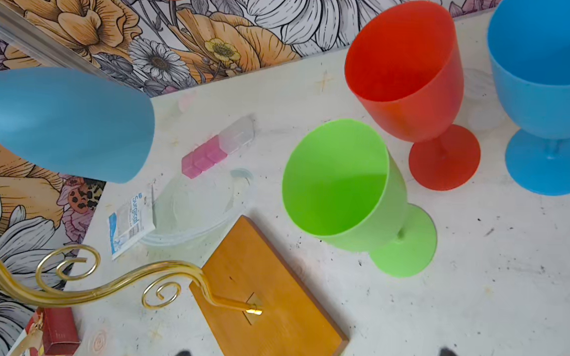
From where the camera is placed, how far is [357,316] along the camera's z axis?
0.351 m

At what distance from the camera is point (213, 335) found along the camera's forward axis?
42.7 centimetres

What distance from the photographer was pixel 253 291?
0.414 m

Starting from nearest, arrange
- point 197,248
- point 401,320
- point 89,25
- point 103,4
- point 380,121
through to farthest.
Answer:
point 380,121
point 401,320
point 197,248
point 103,4
point 89,25

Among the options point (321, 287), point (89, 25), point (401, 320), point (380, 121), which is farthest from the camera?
point (89, 25)

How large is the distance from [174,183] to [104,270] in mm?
200

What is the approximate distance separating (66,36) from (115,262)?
43.2 cm

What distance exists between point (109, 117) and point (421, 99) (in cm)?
25.5

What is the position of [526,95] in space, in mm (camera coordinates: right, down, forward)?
(142, -45, 184)

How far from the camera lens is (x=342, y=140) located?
257mm

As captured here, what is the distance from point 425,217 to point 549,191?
0.369 feet

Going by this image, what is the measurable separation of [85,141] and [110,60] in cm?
53.7

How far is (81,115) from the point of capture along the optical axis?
28.7cm

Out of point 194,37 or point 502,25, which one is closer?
point 502,25

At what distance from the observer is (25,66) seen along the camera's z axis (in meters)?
0.712

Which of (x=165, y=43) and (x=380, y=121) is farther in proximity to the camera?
(x=165, y=43)

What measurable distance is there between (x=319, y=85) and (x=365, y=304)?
0.981 feet

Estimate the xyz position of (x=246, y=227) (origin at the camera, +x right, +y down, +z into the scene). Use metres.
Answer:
(-0.050, 0.062, 0.457)

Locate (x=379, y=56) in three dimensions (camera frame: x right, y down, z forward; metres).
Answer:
(0.079, -0.094, 0.272)

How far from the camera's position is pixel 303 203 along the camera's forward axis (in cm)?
25.9

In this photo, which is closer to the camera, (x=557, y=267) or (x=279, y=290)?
(x=557, y=267)

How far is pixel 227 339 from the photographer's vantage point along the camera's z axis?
0.411m

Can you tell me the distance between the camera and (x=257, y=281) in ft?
1.363
